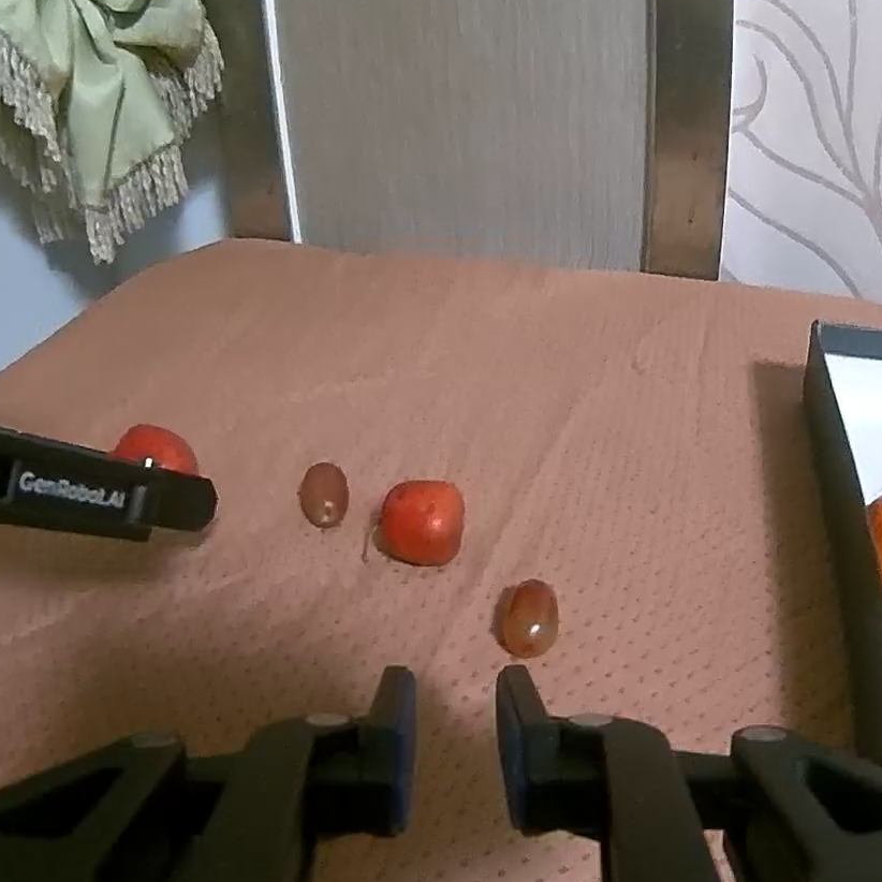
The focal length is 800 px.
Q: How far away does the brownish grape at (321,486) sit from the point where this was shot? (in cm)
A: 30.2 centimeters
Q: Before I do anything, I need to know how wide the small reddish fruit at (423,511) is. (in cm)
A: 2.9 centimeters
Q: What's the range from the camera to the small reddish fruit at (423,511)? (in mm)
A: 270 millimeters
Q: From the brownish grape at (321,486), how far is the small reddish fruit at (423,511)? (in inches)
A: 2.0 inches
